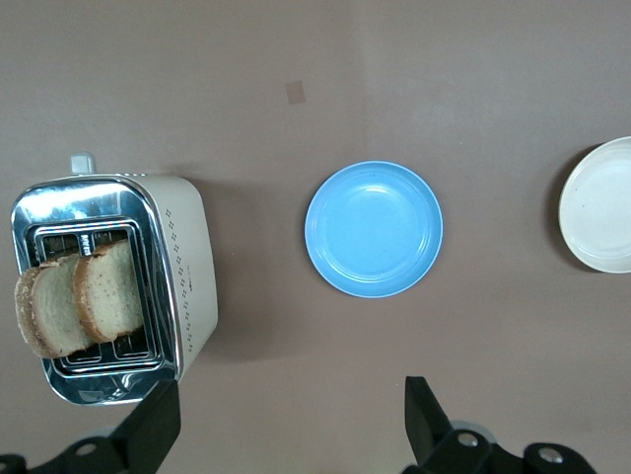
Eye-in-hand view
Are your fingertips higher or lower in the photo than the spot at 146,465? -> In the photo, the fingertips appear higher than the spot at 146,465.
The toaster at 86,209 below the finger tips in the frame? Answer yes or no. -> No.
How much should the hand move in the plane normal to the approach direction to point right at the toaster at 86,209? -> Shift 223mm to the left and 74mm up.
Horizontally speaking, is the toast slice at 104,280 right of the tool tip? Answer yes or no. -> no
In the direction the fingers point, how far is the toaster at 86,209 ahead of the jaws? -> 223mm or so.
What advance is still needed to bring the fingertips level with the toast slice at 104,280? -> Approximately 217mm.
